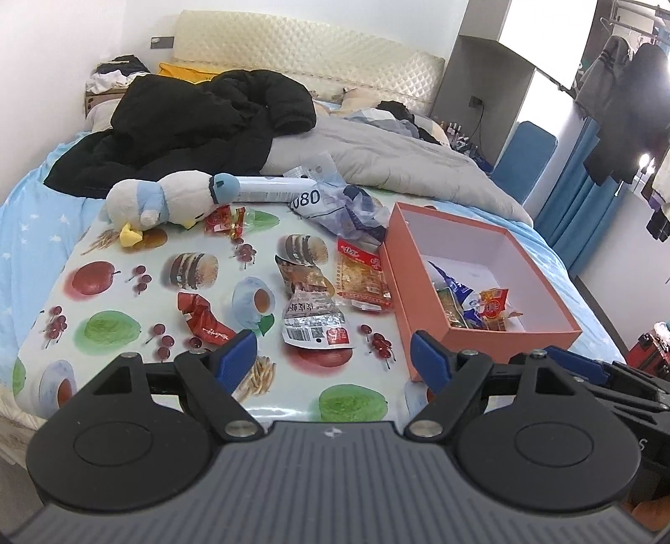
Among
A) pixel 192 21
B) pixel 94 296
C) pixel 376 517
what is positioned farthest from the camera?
pixel 192 21

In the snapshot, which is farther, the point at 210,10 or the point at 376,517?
the point at 210,10

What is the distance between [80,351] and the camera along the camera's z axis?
12.17 inches

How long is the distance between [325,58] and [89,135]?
5.106ft

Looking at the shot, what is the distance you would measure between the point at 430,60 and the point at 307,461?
2.344 m

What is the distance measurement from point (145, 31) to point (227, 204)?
6.386 feet

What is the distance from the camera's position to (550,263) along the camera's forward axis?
88.8cm

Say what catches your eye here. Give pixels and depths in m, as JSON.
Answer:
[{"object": "small red packet", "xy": [224, 222], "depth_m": 0.598}, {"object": "red wrapper", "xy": [205, 320], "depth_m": 0.402}, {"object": "white tube", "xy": [272, 188], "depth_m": 0.692}, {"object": "grey duvet", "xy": [398, 159], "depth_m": 1.002}, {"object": "salmon-pink box", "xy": [427, 289], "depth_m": 0.434}, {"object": "black jacket", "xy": [189, 126], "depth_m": 0.669}]

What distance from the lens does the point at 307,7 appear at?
59.61 inches

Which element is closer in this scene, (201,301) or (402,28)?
(201,301)

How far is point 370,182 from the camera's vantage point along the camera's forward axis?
911 millimetres

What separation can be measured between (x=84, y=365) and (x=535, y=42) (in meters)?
2.395

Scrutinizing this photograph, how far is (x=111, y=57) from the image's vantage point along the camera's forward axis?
4.423ft

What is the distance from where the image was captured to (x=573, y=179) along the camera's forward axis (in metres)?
1.903

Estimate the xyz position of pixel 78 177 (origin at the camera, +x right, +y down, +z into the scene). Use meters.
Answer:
(-0.635, -0.212, 0.561)

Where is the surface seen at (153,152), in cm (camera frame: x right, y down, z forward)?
(-44.5, -27.1, 64.8)

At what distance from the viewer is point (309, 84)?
1.783m

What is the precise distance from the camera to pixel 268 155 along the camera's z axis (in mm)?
802
